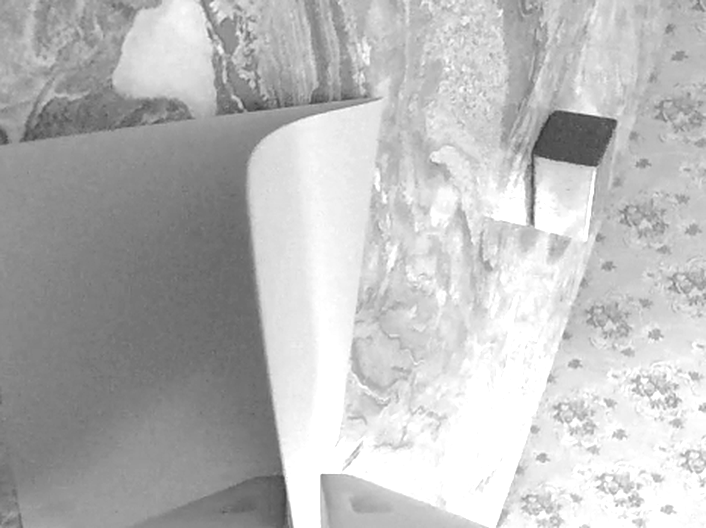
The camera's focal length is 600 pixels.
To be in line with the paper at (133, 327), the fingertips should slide 1.1 inches to the left.
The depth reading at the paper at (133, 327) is 3.8 inches.
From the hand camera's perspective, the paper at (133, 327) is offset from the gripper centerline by 1.0 inches up.
